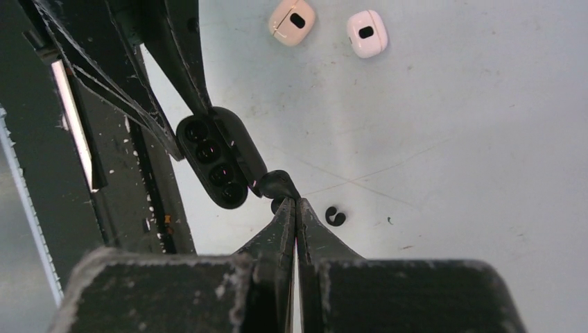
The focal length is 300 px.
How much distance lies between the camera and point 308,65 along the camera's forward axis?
36.9cm

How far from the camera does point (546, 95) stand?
42.8 centimetres

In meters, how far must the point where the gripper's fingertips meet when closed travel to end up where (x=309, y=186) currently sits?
0.232

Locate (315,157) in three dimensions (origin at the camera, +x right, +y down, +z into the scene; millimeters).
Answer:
(23, -12, 379)

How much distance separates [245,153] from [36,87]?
0.293 meters

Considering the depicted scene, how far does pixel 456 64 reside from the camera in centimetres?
40.1

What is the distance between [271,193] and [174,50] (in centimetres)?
9.7

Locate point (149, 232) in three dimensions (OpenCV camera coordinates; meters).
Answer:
(-0.173, 0.077, 0.349)

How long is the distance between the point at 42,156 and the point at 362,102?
0.376 metres

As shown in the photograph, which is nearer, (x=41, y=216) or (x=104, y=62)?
(x=104, y=62)

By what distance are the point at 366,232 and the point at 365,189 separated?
5.7 centimetres

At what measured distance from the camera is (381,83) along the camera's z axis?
0.386 m

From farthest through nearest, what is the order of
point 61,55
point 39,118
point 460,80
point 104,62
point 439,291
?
point 460,80
point 39,118
point 61,55
point 104,62
point 439,291

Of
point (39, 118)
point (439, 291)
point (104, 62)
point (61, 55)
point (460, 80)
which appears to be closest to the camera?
point (439, 291)

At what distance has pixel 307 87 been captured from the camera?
0.371 m

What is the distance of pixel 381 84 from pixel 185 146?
28.5cm

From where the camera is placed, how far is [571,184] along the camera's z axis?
0.446 meters

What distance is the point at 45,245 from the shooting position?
0.332 m

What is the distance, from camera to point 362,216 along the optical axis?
39.5 centimetres

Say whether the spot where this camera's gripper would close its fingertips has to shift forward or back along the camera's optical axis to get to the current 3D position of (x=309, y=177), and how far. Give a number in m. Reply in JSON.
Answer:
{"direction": "forward", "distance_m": 0.230}

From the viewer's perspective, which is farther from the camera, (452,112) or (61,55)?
(452,112)

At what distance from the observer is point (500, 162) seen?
42.3 centimetres

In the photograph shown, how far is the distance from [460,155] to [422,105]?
89 millimetres

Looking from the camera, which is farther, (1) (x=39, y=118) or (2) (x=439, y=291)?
(1) (x=39, y=118)

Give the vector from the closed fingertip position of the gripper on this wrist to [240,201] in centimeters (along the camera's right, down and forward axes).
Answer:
(-3.7, 0.5, 4.9)

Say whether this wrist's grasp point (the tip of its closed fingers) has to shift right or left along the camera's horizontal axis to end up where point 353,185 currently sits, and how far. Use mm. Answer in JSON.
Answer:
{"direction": "right", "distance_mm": 75}

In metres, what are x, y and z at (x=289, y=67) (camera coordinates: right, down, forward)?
(-0.009, -0.121, 0.365)
